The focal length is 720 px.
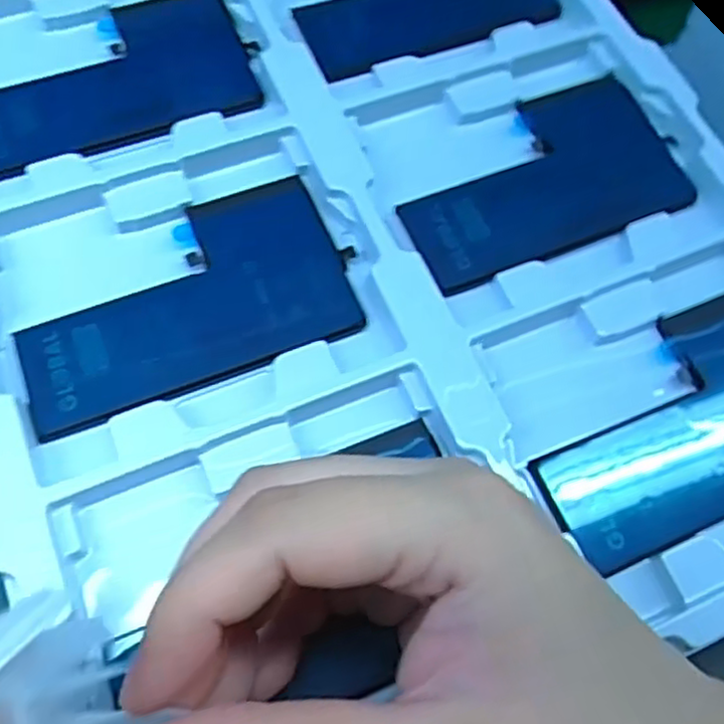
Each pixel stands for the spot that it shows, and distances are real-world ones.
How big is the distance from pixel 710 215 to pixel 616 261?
0.046 meters

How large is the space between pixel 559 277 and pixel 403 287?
55 millimetres

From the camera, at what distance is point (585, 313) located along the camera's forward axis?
24.5 cm

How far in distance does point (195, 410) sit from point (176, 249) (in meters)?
0.061

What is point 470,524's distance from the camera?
0.439 feet

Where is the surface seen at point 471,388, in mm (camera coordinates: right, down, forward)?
(34, 8, 226)

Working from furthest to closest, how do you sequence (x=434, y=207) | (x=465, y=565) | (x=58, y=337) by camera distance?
(x=434, y=207)
(x=58, y=337)
(x=465, y=565)

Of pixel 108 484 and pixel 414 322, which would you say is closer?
pixel 108 484

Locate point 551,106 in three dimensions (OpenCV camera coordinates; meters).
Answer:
(0.075, -0.102, 0.287)

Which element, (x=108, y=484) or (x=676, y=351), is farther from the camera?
(x=676, y=351)

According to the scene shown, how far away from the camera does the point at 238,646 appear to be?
16.3 cm

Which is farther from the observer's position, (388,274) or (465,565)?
(388,274)

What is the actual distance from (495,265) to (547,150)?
59 mm

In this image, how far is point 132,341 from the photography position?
232 millimetres

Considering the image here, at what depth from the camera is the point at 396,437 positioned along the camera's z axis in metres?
0.228

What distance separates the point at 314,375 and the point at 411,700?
11.3 centimetres

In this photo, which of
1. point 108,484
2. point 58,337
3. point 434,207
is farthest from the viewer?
point 434,207

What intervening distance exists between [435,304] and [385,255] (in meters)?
0.024

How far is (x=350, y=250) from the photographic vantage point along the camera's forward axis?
25.3 cm

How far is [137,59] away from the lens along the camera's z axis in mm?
283

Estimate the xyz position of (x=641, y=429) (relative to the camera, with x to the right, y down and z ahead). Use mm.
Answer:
(90, 22, 233)

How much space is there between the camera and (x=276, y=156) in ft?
0.877

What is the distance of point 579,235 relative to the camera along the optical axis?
10.24 inches
